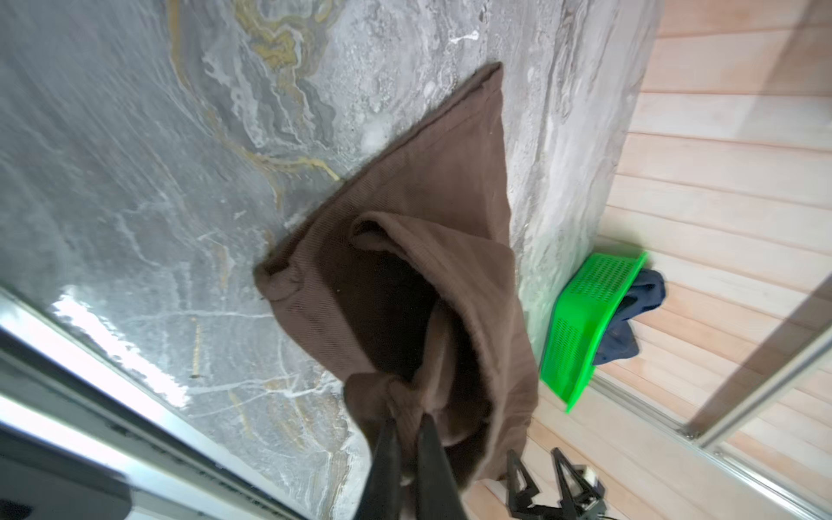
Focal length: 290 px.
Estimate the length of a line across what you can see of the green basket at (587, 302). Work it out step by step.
Physical size ≈ 33.2 cm
Opposite edges: (551, 388), (613, 255)
Size in the image = √((613 - 551)² + (388 - 255)²) = 147 px
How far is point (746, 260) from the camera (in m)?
0.53
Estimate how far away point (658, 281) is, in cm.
56.5
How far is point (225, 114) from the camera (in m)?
0.12
